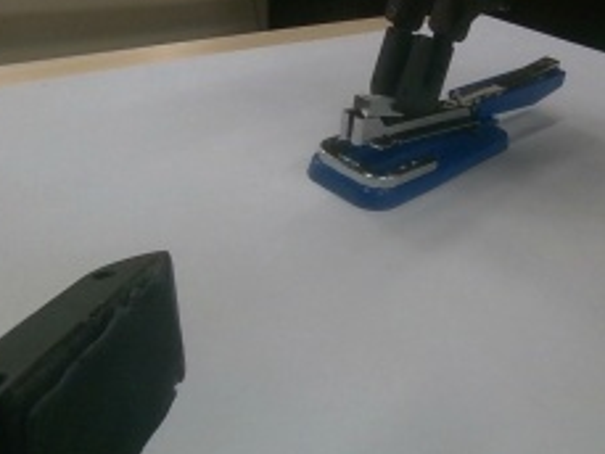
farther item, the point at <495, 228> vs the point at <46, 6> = The point at <46, 6>.
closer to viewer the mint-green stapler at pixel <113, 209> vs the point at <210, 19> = No mint-green stapler in this image.
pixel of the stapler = <429, 138>
